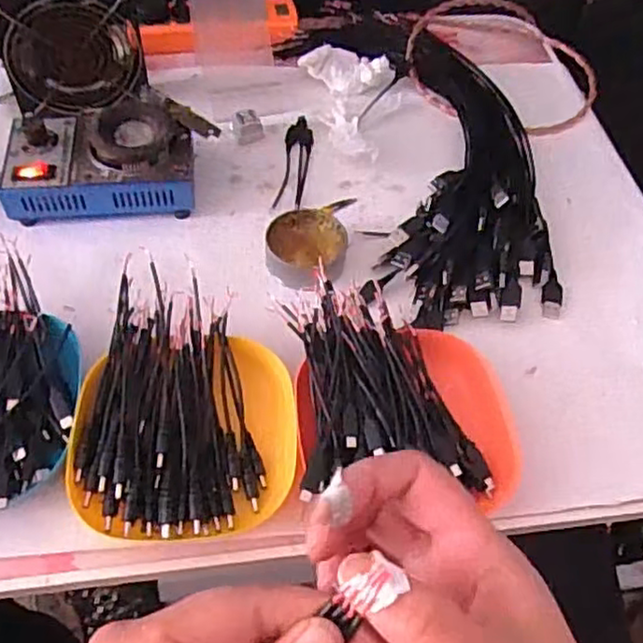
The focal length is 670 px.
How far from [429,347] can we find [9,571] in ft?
0.98

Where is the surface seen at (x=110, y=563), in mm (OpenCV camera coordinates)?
(-124, 142, 397)

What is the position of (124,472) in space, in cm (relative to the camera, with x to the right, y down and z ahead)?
(-11.8, 9.0, 40.4)

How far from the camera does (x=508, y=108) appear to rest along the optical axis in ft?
2.12

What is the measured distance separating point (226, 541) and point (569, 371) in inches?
10.83

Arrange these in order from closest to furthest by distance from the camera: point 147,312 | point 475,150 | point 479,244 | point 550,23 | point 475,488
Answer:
point 475,488 < point 147,312 < point 479,244 < point 475,150 < point 550,23

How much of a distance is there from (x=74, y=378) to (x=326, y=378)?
16.9 cm

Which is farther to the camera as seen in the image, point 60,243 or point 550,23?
point 550,23

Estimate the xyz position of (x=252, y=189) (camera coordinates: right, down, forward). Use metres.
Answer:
(-0.061, -0.117, 0.596)

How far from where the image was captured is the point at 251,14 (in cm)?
66.5

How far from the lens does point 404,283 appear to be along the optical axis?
20.75 inches

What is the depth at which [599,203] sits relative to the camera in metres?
0.60

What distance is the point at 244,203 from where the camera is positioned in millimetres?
585

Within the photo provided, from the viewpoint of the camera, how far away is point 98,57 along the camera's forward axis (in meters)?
0.61

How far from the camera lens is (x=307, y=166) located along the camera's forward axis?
612 millimetres

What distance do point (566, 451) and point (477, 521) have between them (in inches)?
9.90

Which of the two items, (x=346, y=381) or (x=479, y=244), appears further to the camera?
(x=479, y=244)

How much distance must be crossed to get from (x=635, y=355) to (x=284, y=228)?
0.29 meters

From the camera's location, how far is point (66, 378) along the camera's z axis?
450 mm

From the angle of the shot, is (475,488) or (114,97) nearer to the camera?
(475,488)

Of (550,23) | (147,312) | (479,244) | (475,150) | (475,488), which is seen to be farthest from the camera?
(550,23)

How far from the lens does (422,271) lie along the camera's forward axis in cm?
52.8

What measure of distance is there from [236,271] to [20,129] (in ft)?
0.73
